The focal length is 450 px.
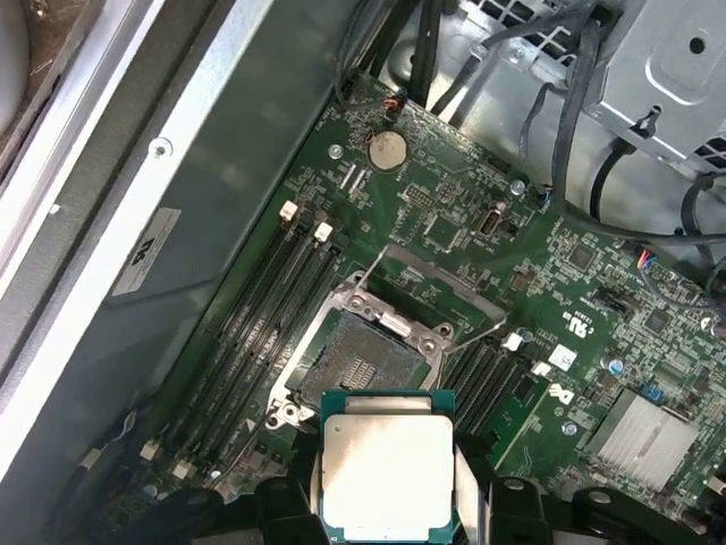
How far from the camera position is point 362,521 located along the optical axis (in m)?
0.150

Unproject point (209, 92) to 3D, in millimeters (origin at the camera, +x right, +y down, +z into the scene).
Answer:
(-32, -39, 94)

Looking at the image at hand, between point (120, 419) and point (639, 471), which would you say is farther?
point (639, 471)

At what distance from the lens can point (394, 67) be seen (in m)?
0.256

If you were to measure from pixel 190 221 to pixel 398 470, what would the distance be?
0.109m

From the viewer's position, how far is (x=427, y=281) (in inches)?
9.87

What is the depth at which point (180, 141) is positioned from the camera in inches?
3.74

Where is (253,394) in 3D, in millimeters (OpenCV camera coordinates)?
(-60, 64, 250)

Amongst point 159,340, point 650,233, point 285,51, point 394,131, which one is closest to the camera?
point 285,51

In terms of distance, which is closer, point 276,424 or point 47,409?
point 47,409

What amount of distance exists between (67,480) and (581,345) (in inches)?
10.59

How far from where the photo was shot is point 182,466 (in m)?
0.237

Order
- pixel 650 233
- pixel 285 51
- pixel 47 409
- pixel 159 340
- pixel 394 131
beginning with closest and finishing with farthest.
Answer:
pixel 47 409
pixel 285 51
pixel 159 340
pixel 394 131
pixel 650 233

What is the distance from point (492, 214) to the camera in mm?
237

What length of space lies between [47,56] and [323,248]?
0.626 ft

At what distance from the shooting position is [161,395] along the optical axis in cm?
25.2

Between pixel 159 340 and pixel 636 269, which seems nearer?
pixel 159 340

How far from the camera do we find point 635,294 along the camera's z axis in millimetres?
254

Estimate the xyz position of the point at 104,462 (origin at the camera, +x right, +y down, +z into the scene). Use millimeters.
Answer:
(-133, 96, 232)

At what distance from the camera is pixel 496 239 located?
250 mm

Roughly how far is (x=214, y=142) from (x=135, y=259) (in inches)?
1.63

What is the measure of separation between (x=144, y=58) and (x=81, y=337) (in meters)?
0.061

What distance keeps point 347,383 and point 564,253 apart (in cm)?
14.1
